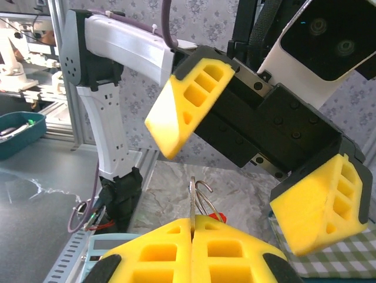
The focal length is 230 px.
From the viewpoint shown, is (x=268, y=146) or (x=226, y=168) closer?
(x=268, y=146)

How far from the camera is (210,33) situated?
65.1 centimetres

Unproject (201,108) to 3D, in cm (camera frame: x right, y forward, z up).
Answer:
(0.6, 11.3, 1.7)

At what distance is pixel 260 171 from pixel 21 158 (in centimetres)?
80.7

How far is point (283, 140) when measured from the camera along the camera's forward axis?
6.45 inches

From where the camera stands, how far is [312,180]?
0.136 metres

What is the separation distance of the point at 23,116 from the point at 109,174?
2.103 ft

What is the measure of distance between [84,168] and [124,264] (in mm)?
743

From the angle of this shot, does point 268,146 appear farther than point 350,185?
Yes

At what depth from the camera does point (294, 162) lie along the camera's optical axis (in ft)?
0.554

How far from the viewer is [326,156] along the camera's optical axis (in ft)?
0.466

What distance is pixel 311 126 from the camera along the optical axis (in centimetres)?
15.1

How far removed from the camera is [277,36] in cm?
19.5

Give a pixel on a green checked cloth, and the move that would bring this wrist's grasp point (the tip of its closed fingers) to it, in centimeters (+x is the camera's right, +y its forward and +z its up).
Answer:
(352,262), offset (37.8, 43.1, -24.3)

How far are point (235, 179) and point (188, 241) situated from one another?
2.345ft

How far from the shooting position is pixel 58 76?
119.2 cm

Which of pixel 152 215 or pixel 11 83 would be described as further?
pixel 11 83

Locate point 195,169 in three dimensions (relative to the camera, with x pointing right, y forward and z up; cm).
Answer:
(2.2, 78.7, -9.5)
